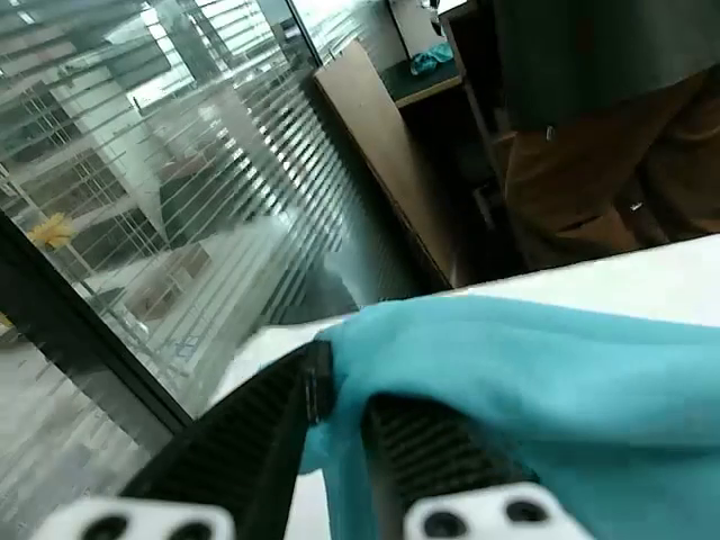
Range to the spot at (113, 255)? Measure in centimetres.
It's roughly 80.5 cm from the lens.

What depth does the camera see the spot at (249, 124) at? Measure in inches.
The depth is 48.5 in.

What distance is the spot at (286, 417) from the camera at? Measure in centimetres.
Roughly 10.1 cm from the viewpoint.

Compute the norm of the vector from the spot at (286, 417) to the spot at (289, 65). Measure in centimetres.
It comes to 152.7 cm.

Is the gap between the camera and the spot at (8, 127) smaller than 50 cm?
no

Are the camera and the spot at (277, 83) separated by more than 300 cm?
no

